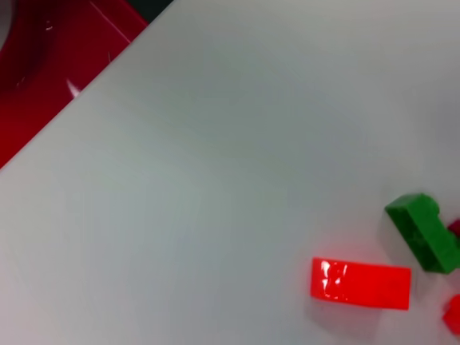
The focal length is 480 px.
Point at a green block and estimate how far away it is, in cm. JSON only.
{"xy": [425, 231], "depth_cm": 18.1}
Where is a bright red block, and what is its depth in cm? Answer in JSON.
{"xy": [360, 283], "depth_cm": 17.8}
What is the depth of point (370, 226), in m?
0.194
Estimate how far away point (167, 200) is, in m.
0.184
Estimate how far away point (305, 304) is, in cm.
18.8
